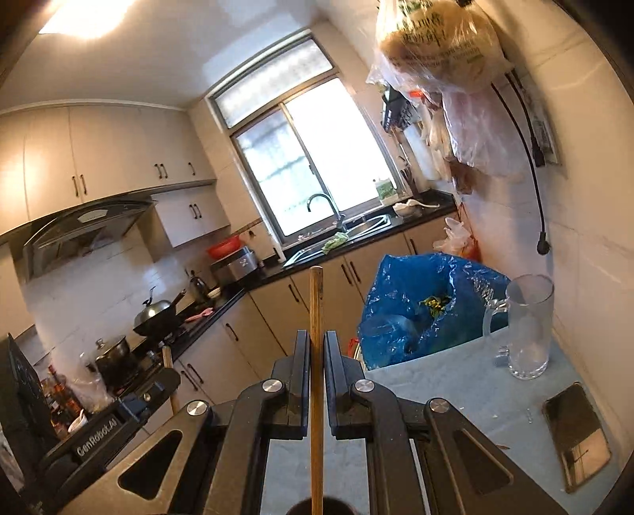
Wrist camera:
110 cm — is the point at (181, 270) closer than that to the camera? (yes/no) no
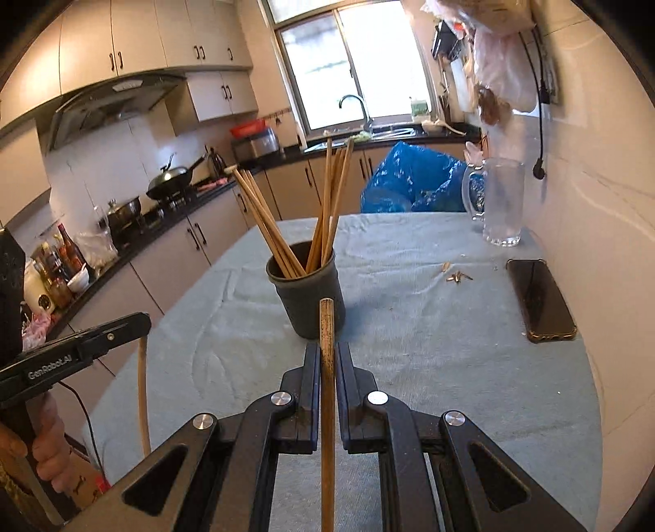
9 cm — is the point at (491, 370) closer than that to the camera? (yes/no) no
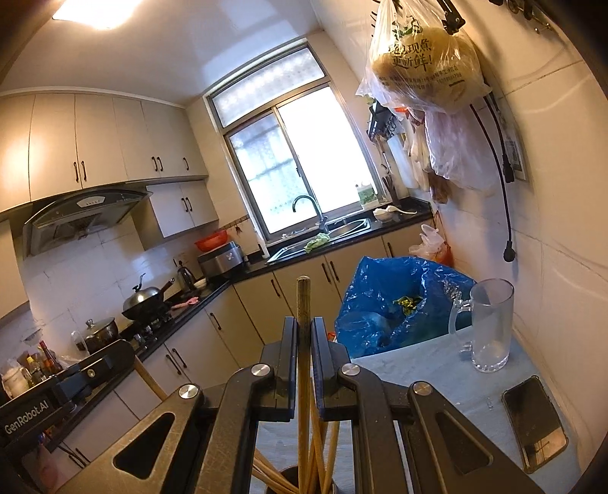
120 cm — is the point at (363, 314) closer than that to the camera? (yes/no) yes
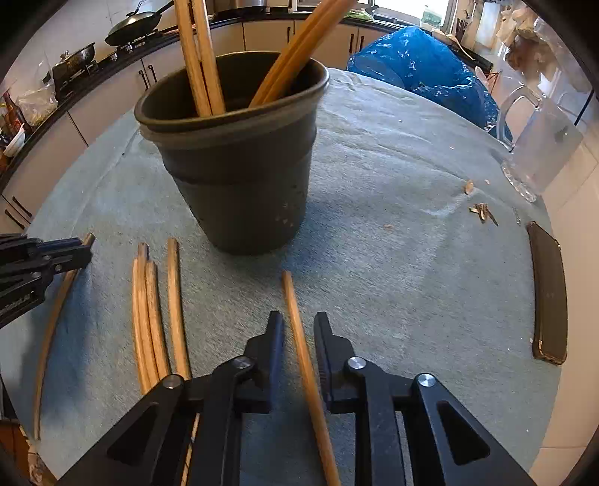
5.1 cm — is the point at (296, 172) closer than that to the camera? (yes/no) no
